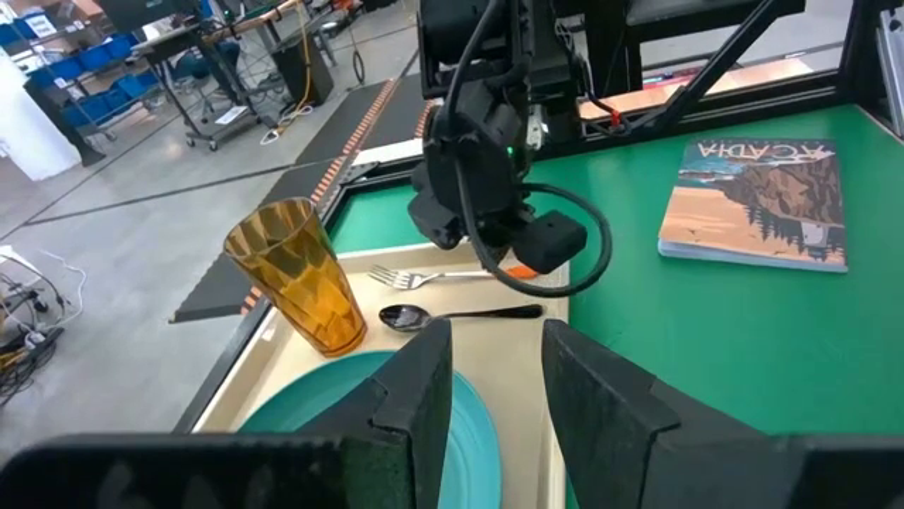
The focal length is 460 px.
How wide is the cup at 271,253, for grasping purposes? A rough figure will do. Approximately 8 centimetres.
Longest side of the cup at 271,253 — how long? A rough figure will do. Approximately 18 centimetres.
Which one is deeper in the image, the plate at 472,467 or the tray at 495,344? The tray.
